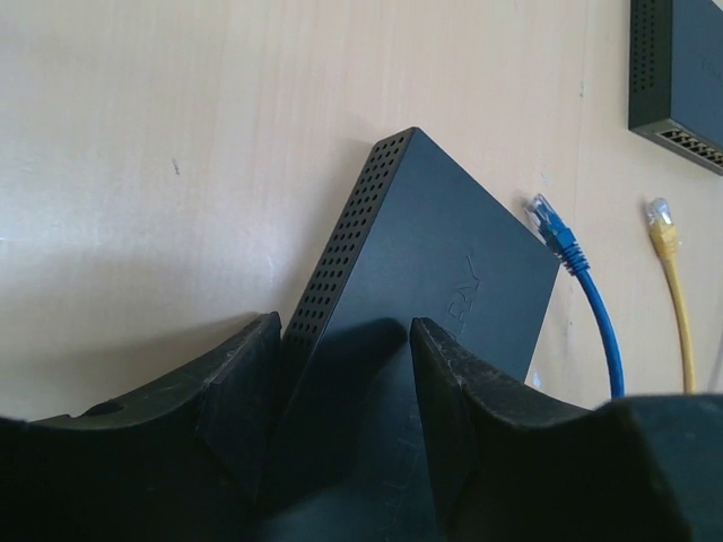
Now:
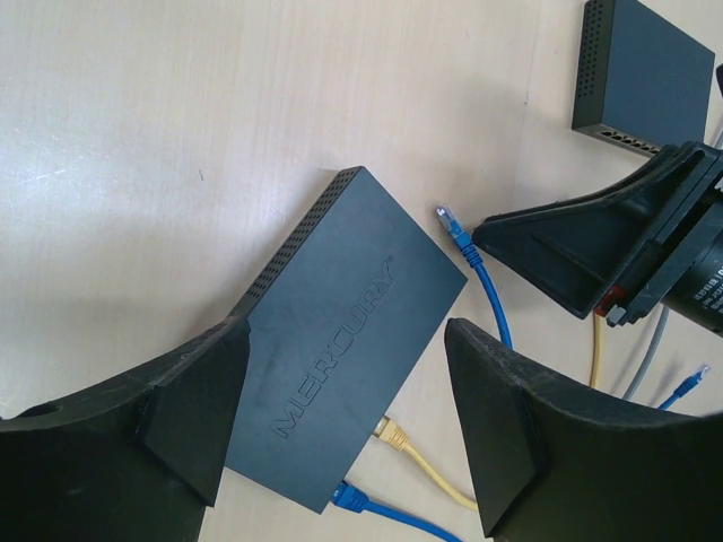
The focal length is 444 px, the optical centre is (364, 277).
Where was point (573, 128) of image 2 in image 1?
[630, 128]
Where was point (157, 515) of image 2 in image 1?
on the gripper
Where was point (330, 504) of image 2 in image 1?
out of view
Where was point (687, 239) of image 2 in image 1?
out of view
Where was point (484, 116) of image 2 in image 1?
[540, 107]
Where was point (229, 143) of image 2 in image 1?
[220, 121]
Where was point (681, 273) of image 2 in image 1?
out of view
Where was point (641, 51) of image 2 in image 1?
[701, 37]
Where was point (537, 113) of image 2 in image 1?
[593, 108]
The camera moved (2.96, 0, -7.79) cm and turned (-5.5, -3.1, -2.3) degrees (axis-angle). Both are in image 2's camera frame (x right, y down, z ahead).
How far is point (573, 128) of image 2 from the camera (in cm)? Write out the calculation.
Same point in image 1: (630, 128)
Lens distortion: small
Without the rotation = (630, 128) rotated by (5.5, 3.1, 2.3) degrees = (682, 85)
Shift in x = 682 - 573 = 109 px
Pixels from centre = 682 - 364 = 318 px
Depth = (focal length * move right - pixels from centre * move ahead) / shift = (444 * 2.96 - 318 * (-7.79)) / 109 = (1314.24 - (-2477.22)) / 109 = 3791.46 / 109 = 34.8 cm
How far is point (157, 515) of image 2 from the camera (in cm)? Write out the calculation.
Same point in image 1: it moves with the camera, so can't triangulate
Depth by eye: about 8.6 cm
